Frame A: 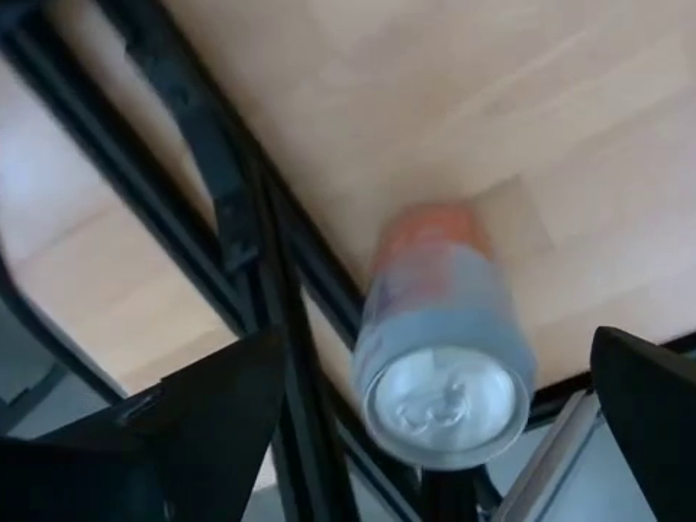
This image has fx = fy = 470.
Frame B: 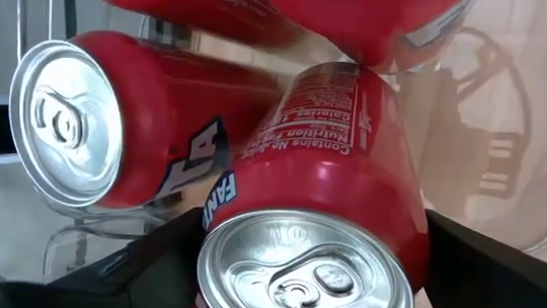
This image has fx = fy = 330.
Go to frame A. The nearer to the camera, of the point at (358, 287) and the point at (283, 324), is the point at (283, 324).
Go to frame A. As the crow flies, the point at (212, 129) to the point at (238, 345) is 6.2in.
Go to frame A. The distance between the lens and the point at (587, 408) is 11.1in.
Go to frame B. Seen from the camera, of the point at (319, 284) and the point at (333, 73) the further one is the point at (333, 73).
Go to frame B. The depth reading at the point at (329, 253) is 2.9in.
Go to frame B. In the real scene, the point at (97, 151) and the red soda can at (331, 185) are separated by 2.9in, point to point.
